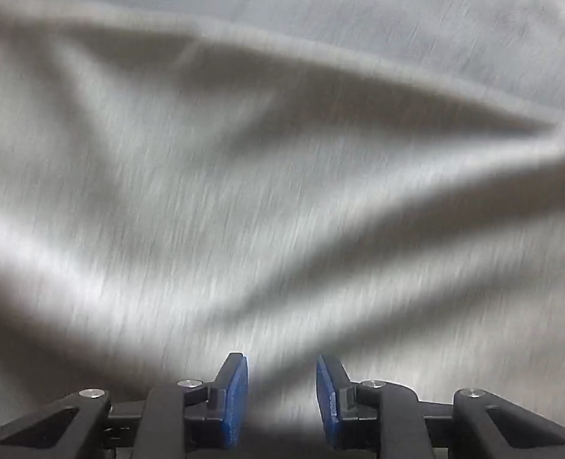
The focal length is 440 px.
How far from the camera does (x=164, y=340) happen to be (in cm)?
18.9

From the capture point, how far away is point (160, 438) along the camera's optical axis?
0.227 feet

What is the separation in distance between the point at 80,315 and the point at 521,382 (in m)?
0.22

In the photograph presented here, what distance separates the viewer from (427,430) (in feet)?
0.24

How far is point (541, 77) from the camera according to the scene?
300 mm

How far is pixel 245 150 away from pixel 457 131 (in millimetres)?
130

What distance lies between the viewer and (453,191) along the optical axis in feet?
0.78

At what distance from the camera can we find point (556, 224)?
9.25 inches

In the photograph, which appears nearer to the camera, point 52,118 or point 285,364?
point 285,364

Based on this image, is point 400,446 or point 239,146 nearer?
point 400,446

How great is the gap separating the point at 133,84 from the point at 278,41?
0.10 meters

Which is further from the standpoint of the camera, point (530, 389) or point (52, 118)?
point (52, 118)

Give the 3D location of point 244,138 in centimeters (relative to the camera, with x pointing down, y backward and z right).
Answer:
(-4.9, -23.8, -2.0)

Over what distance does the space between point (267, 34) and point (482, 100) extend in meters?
0.15

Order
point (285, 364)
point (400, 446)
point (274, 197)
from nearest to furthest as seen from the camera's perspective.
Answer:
point (400, 446) → point (285, 364) → point (274, 197)

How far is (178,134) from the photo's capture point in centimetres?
23.5

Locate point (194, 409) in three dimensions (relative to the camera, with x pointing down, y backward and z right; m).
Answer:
(0.037, -0.086, -0.018)

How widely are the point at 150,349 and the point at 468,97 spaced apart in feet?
0.80

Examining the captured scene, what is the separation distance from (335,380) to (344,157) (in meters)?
0.16

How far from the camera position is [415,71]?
0.904ft

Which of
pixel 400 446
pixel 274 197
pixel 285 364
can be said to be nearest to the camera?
pixel 400 446

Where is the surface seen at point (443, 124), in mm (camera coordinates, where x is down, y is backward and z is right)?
(-65, -258, 98)

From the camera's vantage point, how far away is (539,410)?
18.8 centimetres
